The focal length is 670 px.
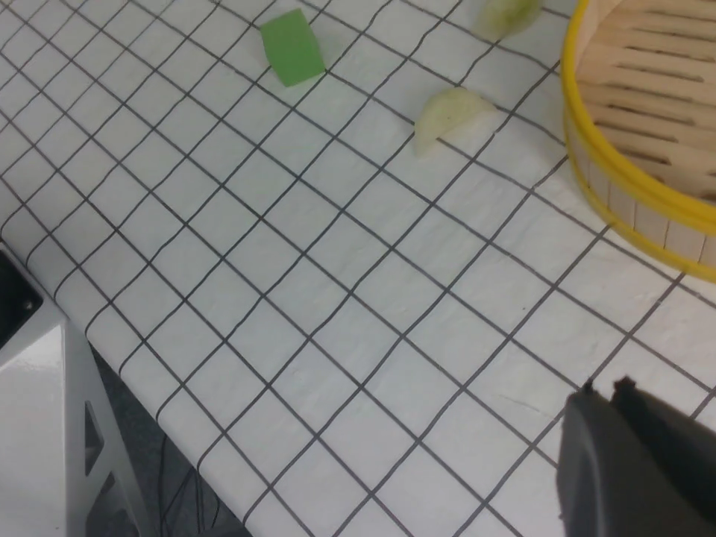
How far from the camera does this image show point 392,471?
378 millimetres

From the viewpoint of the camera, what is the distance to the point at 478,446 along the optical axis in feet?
1.21

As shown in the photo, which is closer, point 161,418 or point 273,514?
point 273,514

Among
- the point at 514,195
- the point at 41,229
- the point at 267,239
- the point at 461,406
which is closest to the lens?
the point at 461,406

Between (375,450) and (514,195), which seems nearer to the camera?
(375,450)

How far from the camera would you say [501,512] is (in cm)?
35.2

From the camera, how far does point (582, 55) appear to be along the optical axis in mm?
418

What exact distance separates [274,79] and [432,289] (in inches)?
9.05

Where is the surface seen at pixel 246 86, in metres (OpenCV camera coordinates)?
(-0.089, -0.145, 0.543)

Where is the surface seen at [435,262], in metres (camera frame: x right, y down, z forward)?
(0.049, -0.003, 0.425)

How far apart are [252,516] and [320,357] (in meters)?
0.10

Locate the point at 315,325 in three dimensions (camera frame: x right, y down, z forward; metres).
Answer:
(-0.027, 0.037, 0.433)

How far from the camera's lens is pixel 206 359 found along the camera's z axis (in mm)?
449

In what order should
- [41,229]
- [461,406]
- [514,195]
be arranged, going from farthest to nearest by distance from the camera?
[41,229], [514,195], [461,406]

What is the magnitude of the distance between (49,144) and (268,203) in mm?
242

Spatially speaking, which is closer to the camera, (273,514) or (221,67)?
(273,514)

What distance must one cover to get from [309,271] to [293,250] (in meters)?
0.02

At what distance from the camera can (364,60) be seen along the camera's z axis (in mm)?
513

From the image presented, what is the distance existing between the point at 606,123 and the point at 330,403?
231 millimetres

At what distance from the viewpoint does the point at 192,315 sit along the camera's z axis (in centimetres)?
46.8

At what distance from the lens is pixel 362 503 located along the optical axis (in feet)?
1.24

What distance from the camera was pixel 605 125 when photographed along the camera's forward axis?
398mm

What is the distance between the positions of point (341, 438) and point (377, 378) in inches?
1.62
